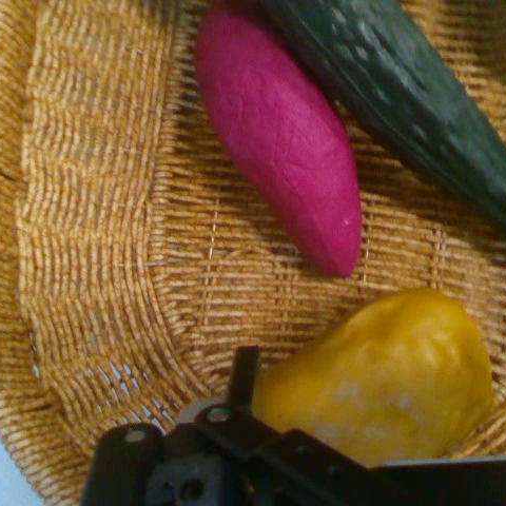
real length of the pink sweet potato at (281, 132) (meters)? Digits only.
0.093

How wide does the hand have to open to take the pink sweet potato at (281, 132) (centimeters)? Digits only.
3.7

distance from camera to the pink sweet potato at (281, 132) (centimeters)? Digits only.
20.8

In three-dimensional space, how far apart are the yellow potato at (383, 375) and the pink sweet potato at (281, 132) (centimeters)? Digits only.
8.5

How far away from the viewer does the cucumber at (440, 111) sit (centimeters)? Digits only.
20.8

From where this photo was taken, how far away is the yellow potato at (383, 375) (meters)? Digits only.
0.201

